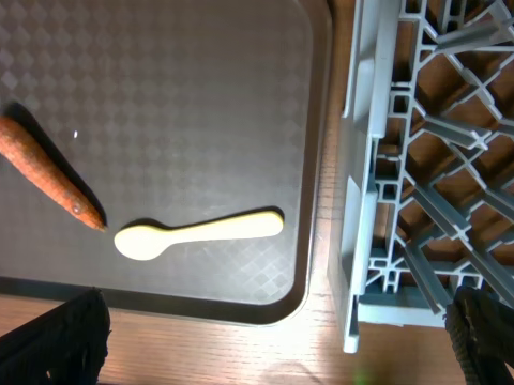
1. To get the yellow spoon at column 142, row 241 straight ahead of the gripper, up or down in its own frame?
down
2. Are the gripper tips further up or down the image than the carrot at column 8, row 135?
down
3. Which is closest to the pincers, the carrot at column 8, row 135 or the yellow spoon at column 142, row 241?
the yellow spoon
